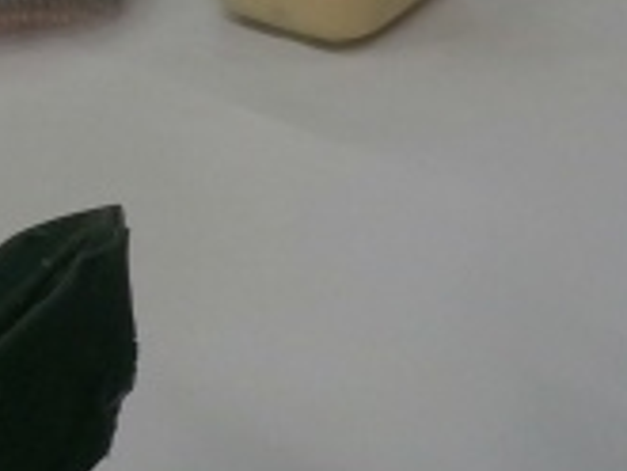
1. Please report the distance between the lens and the spot at pixel 237,339.
Roughly 21.8 cm.
2. Could you check which is nearer to the camera, the spot at pixel 203,81 or the spot at pixel 587,146?
The spot at pixel 587,146.
3. Which is farther from the spot the photo was taken from, the spot at pixel 180,142 or the spot at pixel 321,271?
The spot at pixel 180,142.
4. Distance of the spot at pixel 389,28 from the lens?
Roughly 33.4 cm.
5. Compute the depth of the spot at pixel 74,362 in camera coordinates.
Roughly 8.0 cm.
6. Estimate the true distance between the spot at pixel 321,271 and the spot at pixel 74,362.
Roughly 15.6 cm.
